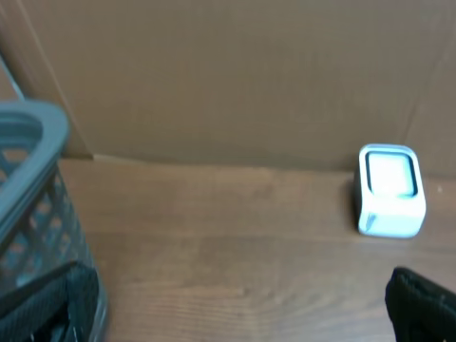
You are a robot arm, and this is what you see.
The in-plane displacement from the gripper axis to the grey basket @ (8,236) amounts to 14.4 centimetres to the left and 4.7 centimetres down.
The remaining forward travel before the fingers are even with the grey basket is 8.2 centimetres.
